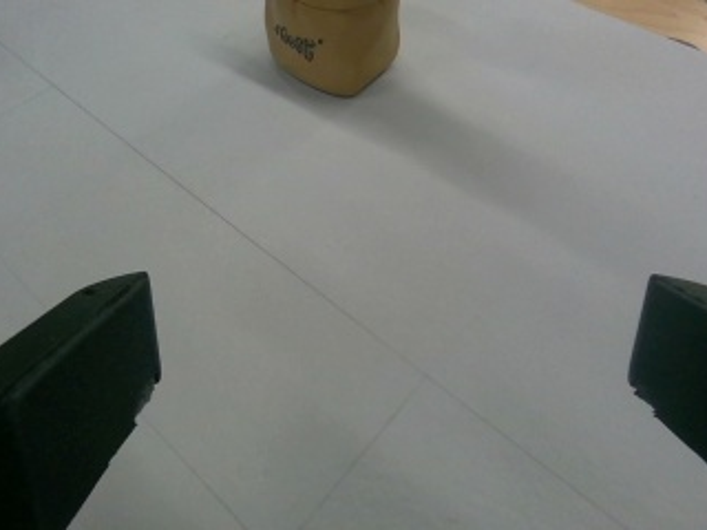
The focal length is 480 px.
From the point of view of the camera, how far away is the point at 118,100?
305 millimetres

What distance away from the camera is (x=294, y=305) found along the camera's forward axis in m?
0.228

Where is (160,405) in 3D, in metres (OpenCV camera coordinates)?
(-0.083, 0.060, 0.204)

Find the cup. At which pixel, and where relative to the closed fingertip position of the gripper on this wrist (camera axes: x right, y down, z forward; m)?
(332, 40), offset (-0.019, -0.131, 0.154)

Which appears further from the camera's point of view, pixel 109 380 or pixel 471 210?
pixel 471 210

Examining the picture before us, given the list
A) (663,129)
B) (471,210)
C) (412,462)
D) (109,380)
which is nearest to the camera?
(109,380)

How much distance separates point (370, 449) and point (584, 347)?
10.6cm

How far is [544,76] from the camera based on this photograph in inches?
12.23

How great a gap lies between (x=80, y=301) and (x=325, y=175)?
0.660 ft

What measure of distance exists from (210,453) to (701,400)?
6.78 inches

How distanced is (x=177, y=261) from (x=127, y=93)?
0.141 meters

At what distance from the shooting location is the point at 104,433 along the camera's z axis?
2.89 inches

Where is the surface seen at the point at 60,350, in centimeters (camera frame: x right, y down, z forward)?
(-4.0, 1.1, 6.4)

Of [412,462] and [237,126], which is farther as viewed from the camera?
[237,126]

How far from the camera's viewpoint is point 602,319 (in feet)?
0.731

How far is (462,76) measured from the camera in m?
0.312

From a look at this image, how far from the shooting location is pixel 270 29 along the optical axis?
0.292 metres

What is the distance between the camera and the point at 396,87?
30.7 cm
